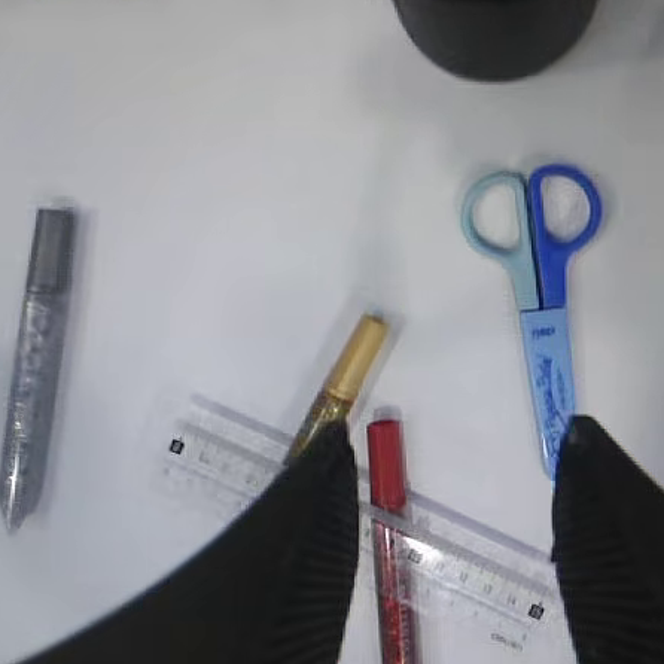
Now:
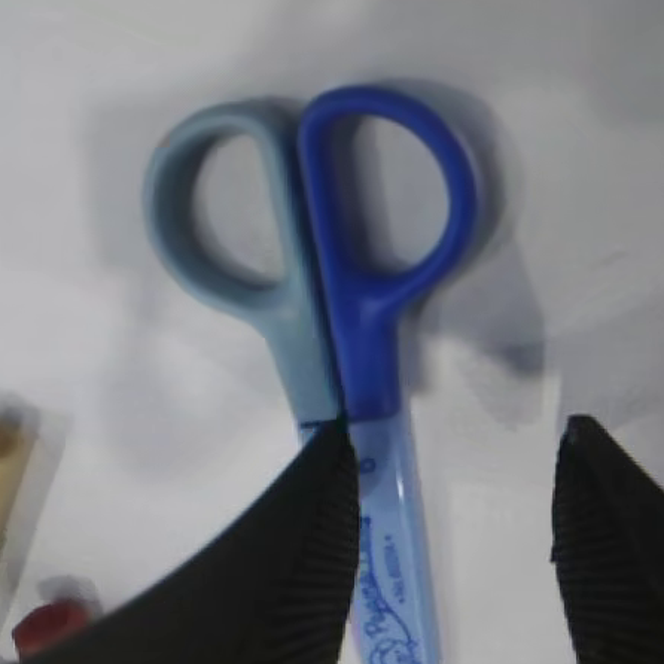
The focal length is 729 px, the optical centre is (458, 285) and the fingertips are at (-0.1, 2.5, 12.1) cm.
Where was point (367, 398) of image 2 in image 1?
[552, 298]
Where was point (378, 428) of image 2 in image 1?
[556, 312]
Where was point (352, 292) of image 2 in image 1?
[549, 247]
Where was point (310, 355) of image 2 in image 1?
[528, 278]
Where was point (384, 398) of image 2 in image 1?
[559, 299]
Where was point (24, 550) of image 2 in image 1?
[370, 389]
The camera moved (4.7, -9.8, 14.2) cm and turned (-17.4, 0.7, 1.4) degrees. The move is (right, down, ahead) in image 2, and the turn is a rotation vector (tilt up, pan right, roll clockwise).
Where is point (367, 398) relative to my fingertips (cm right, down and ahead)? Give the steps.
Same point in image 1: (552, 298)
Lens distortion: small
With the camera's turn undone = (552, 298) rotated by (17.4, -0.7, -1.4) degrees = (544, 69)
Shift in y = 69 − 398 = -329 px
Pixels from centre = 69 − 285 = -216 px
Depth = (focal length × move down − pixels from centre × move ahead) / shift = (729 × (-9.8) − (-216) × 14.2) / (-329) = (-7144.2 − (-3067.2)) / (-329) = -4077 / (-329) = 12.4 cm
Right of the camera = (x − centre x) × depth / focal length = (367 − 458) × 12.4 / 729 = -1.5 cm
Down from the camera = (y − centre y) × depth / focal length = (398 − 285) × 12.4 / 729 = 1.9 cm
From the fingertips = (right, down, depth) − fingertips = (-1.5, 1.9, 12.4) − (-0.1, 2.5, 12.1) = (-1.4, -0.6, 0.3) cm
Would the fingertips close on that exact spot? maybe
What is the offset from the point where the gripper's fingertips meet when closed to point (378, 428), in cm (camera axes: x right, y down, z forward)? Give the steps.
Same point in image 1: (556, 312)
Lens distortion: small
With the camera's turn undone = (556, 312) rotated by (17.4, -0.7, -1.4) degrees = (548, 84)
Shift in y = 84 − 428 = -344 px
Pixels from centre = 84 − 285 = -201 px
Depth = (focal length × move down − pixels from centre × move ahead) / shift = (729 × (-9.8) − (-201) × 14.2) / (-344) = (-7144.2 − (-2854.2)) / (-344) = -4290 / (-344) = 12.5 cm
Right of the camera = (x − centre x) × depth / focal length = (378 − 458) × 12.5 / 729 = -1.4 cm
Down from the camera = (y − centre y) × depth / focal length = (428 − 285) × 12.5 / 729 = 2.5 cm
From the fingertips = (right, down, depth) − fingertips = (-1.4, 2.5, 12.5) − (-0.1, 2.5, 12.1) = (-1.3, 0.0, 0.4) cm
Would the fingertips close on that exact spot? yes
